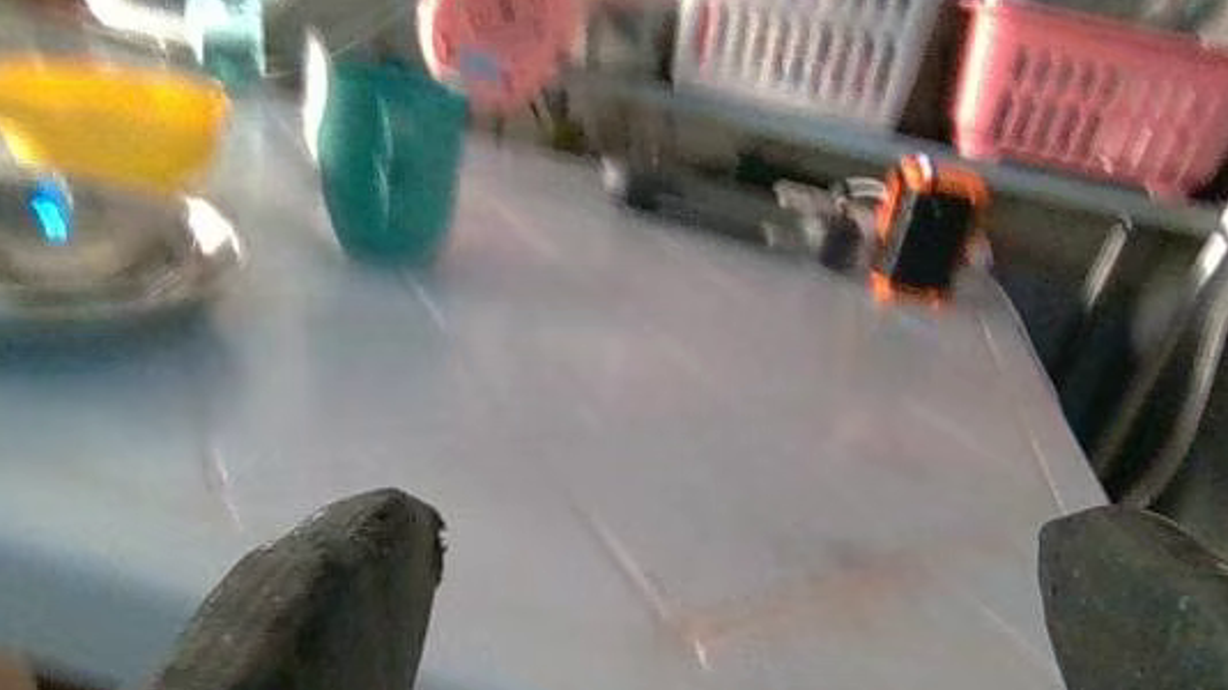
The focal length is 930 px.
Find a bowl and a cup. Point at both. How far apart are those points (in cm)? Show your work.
Bowl: at (116, 139), depth ≈ 46.0 cm
Cup: at (392, 129), depth ≈ 44.0 cm
Offset in the image plane ≈ 14.4 cm
Depth offset = 46.0 − 44.0 = 2.0 cm
Distance = √(offset in the image plane² + depth offset²) = √(14.4² + 2.0²) = 14.5 cm
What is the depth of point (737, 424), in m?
0.41
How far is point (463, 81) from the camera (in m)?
0.84
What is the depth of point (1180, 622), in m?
0.08
